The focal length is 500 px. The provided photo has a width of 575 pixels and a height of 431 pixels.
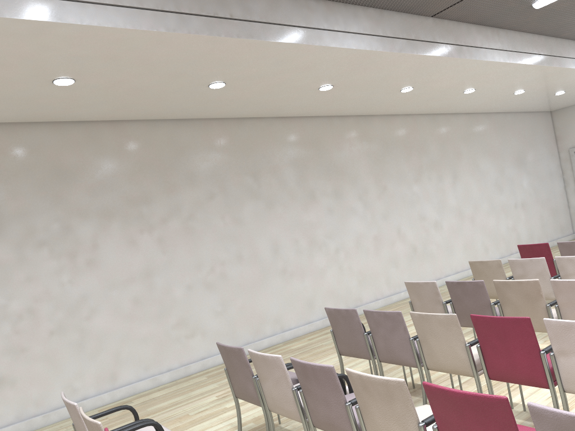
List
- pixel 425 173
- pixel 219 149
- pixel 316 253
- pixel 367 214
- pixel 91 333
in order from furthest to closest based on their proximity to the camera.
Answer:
pixel 425 173 > pixel 367 214 > pixel 316 253 > pixel 219 149 > pixel 91 333

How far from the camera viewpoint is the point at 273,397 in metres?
3.66

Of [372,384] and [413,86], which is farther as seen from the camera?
[413,86]

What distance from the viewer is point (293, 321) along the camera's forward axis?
7.83m

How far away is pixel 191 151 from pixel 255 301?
7.92ft

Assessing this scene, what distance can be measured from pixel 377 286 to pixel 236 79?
16.0 ft

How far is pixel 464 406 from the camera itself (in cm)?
227

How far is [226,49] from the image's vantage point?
4.72 m

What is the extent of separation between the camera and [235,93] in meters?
6.26

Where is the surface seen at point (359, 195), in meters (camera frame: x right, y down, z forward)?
(1.29, -0.37, 8.99)

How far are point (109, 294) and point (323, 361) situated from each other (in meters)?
2.81

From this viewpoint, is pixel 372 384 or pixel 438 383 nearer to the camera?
pixel 372 384

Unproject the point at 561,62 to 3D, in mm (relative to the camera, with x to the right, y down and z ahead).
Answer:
(4505, -2521, 8179)

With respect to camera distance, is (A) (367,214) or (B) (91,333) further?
(A) (367,214)

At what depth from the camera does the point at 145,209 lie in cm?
665

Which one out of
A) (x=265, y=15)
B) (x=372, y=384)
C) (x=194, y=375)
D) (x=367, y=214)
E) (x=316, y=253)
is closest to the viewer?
(x=372, y=384)

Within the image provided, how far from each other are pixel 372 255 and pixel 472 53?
3.83 metres

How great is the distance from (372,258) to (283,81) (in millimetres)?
4088

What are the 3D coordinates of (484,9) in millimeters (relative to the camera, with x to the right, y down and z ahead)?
(2494, -2613, 6291)

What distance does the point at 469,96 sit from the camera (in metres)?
9.28

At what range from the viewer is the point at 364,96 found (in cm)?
769

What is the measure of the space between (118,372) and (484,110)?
930 cm

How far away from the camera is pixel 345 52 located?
5430mm
